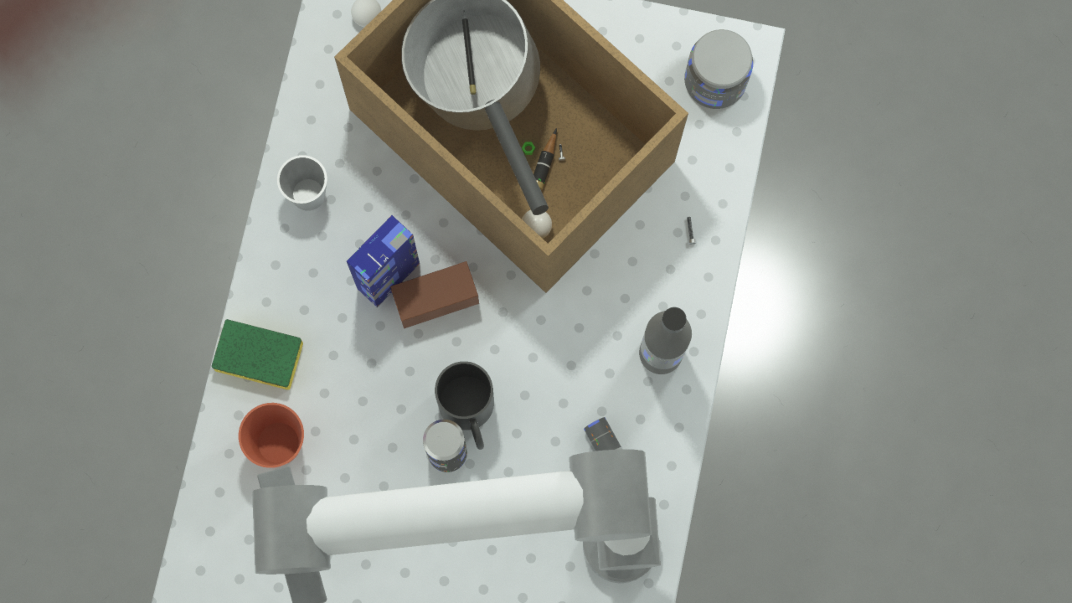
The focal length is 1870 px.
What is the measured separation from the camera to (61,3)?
3.429 m

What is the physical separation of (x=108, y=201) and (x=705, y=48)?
4.236ft

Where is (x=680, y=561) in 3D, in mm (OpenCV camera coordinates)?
(192, 346, 2495)

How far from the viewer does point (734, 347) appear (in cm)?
330.4

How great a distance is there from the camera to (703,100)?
2.602 meters

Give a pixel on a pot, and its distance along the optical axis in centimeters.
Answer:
[493, 68], 254.2 centimeters

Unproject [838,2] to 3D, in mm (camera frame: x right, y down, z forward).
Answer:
(556, -549, 3440)

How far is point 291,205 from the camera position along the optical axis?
2593mm

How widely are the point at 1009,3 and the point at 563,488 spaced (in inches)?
76.39

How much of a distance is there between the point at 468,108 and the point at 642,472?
0.827 meters

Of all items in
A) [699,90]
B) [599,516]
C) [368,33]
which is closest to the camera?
[599,516]

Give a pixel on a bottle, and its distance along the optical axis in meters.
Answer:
[665,341], 2.383 meters

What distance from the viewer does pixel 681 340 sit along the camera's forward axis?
2.389 metres

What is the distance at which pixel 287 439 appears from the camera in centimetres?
252.1

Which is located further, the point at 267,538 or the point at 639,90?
the point at 639,90

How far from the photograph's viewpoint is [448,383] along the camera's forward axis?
2.536 meters

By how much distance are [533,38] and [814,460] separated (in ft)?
3.372

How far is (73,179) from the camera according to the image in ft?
11.021

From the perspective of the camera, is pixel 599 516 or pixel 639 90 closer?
pixel 599 516
